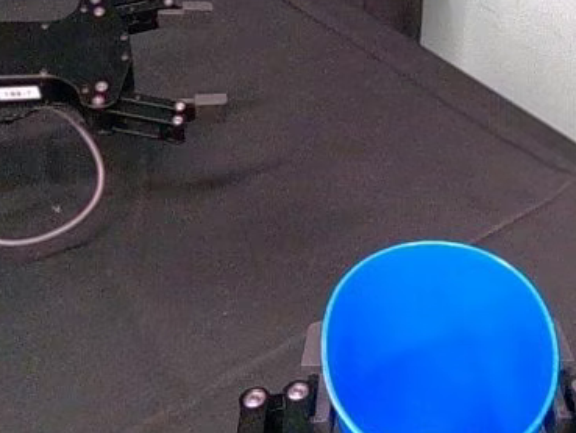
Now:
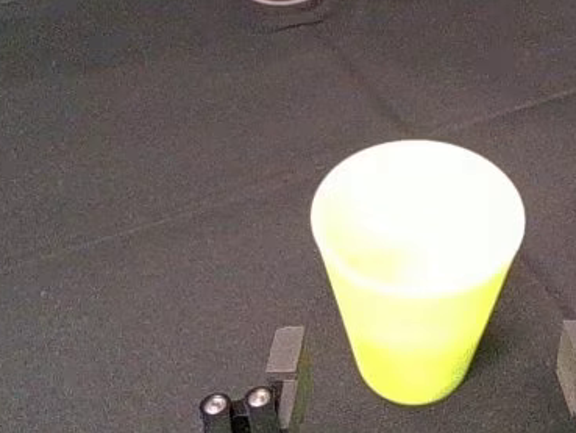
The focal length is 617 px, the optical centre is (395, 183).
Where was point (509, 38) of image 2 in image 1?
[297, 240]
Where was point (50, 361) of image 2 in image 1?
out of view
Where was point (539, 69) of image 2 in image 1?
[326, 280]
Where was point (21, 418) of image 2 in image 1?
out of view
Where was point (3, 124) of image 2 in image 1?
out of view
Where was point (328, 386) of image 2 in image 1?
out of view
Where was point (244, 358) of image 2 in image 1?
out of view
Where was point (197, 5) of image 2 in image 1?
out of view
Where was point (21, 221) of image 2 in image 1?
out of view
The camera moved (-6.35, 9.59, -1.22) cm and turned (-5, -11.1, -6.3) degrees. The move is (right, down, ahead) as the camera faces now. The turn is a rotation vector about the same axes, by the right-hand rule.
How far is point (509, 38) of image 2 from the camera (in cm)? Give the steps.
In image 1: (297, 240)
Lens distortion: small
With the camera's turn undone = (297, 240) rotated by (5, 11.1, 6.3) degrees = (415, 181)
Disparity in y = 181 - 38 = 143 px
Pixels from centre = 181 - 183 = -2 px
Depth = (focal length × move down - pixels from centre × move ahead) / disparity = (617 × 9.59 - (-2) × (-1.22)) / 143 = (5917.03 - 2.44) / 143 = 5914.59 / 143 = 41.4 cm
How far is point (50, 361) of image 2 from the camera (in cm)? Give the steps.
In image 1: out of view, so can't triangulate
Estimated depth ≈ 23.8 cm
